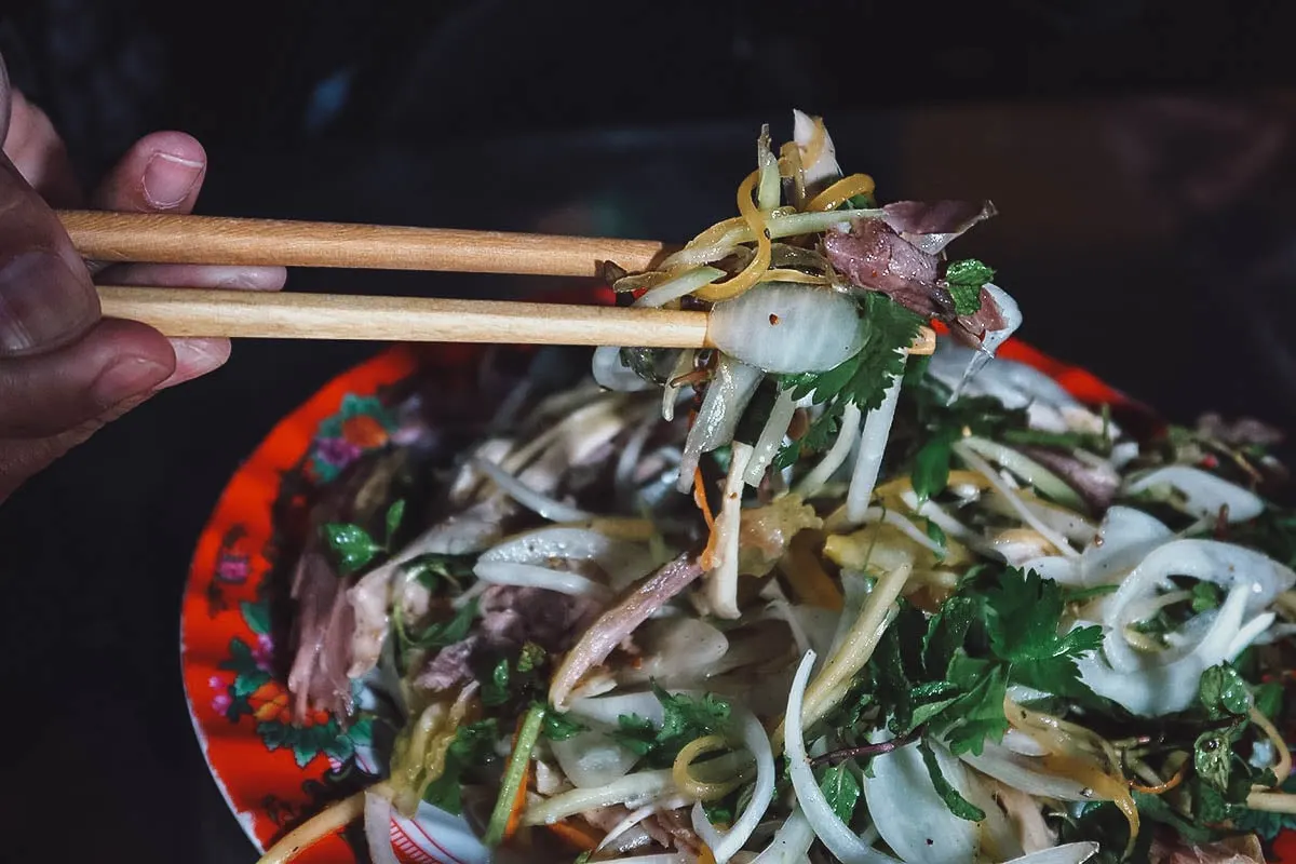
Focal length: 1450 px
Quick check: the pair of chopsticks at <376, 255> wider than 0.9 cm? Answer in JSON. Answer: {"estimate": true}
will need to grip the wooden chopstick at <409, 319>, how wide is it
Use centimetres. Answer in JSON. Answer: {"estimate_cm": 0.8}
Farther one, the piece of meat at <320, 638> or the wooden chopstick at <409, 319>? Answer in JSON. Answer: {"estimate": "piece of meat"}
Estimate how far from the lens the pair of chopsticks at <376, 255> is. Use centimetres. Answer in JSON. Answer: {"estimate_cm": 30.5}
